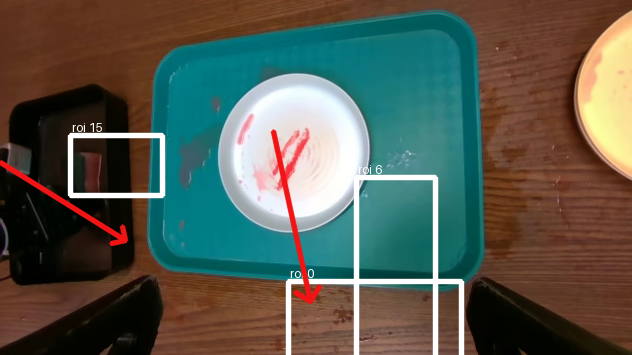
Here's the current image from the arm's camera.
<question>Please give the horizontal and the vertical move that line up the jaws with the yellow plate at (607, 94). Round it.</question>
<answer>28 cm right and 2 cm up</answer>
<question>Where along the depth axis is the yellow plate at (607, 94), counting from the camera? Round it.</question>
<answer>30 cm</answer>
